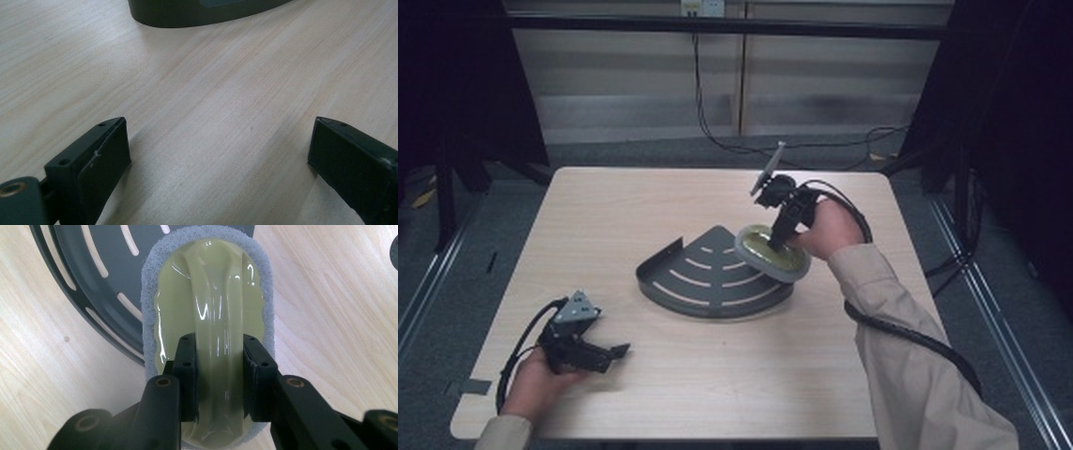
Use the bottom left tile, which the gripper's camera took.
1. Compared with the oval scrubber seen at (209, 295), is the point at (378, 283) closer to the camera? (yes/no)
no
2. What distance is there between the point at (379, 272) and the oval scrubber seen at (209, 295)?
0.241 m
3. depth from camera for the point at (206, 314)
0.088 m
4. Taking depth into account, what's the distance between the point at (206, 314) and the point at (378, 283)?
0.242 m
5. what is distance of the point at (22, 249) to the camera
0.214 m
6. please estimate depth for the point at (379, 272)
0.222 m
